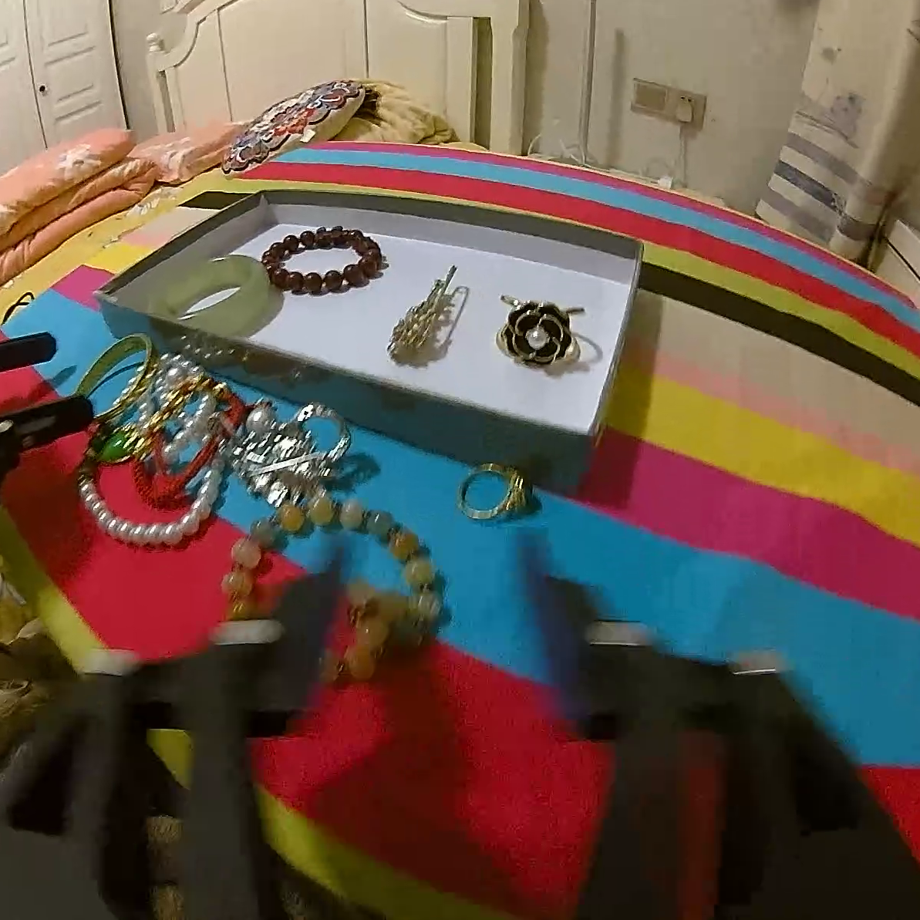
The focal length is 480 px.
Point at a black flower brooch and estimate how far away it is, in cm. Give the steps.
Location: (539, 336)
Endpoints: (500, 329), (575, 338)
Size in the image = sqrt((575 - 500)^2 + (338 - 329)^2) = 76 px
Physical size ≈ 3.3 cm
Distance = focal length * physical size / size in the image = 480 * 3.3 / 76 = 20.8 cm
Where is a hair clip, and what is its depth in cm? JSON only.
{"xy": [430, 325], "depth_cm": 22.5}
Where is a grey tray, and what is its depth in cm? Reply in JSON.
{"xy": [572, 411], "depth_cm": 19.1}
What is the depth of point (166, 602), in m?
0.14
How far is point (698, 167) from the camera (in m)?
0.87
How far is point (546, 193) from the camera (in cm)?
39.1
